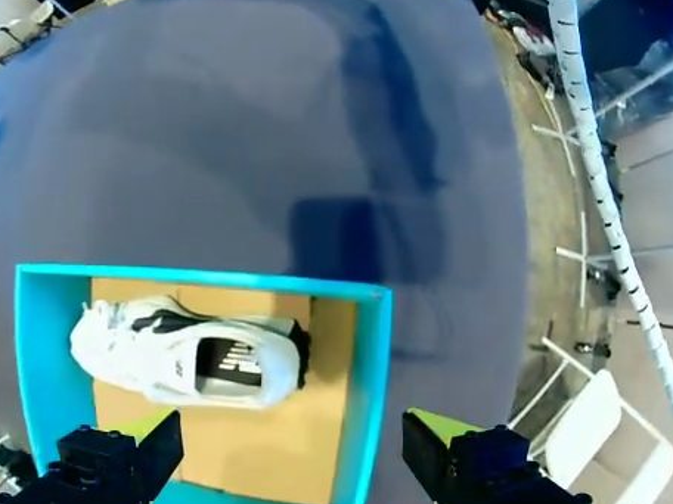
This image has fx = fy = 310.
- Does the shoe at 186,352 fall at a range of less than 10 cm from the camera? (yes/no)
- No
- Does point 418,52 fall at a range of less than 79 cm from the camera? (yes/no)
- Yes
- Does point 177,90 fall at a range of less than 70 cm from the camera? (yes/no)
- Yes
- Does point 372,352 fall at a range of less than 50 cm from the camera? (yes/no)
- Yes
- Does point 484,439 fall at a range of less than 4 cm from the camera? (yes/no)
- No
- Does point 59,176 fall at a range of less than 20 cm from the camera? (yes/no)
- No
